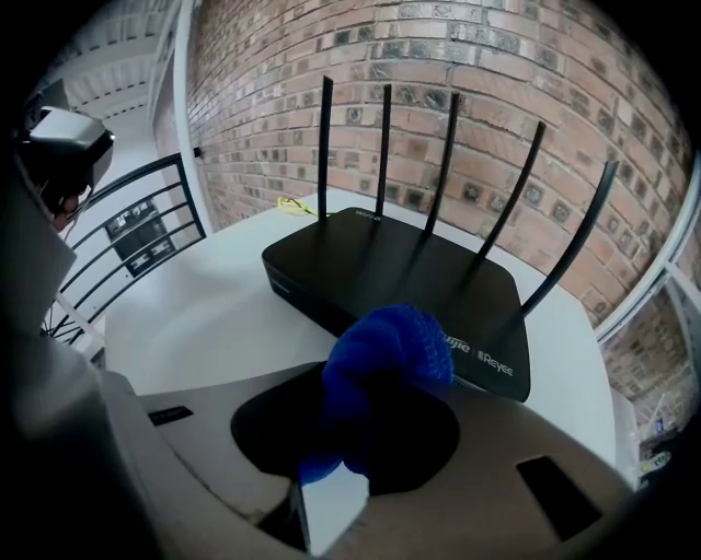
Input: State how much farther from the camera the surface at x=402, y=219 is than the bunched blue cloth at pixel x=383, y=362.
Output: The gap is 273 mm.
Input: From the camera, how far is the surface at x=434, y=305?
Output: Approximately 122 mm.
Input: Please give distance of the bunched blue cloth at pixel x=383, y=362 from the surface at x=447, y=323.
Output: I'd say 59 mm.
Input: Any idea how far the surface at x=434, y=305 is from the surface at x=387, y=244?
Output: ~88 mm
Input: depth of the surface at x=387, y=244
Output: Roughly 181 mm from the viewpoint.
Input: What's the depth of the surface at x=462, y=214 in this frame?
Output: 347 mm from the camera.
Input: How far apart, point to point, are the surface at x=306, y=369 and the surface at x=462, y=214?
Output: About 450 mm, straight-line.
